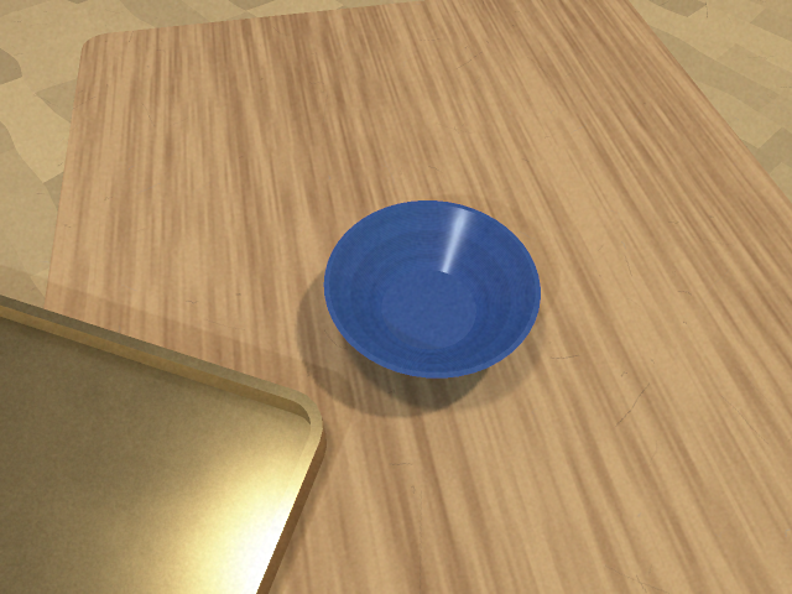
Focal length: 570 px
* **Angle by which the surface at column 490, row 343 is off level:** 45°
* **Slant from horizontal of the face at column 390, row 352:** 45°
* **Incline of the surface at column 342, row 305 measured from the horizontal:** 47°
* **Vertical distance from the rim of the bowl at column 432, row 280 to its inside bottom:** 0.023 m
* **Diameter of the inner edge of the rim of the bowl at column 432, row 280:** 0.094 m
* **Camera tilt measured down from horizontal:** 56°
